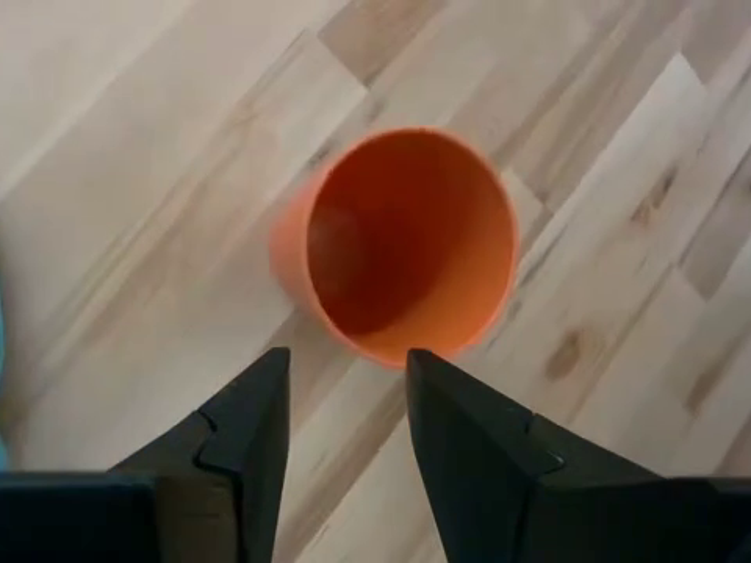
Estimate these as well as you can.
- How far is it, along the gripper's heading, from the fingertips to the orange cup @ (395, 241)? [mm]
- roughly 144 mm
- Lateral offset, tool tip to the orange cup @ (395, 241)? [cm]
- 3.1 cm to the right
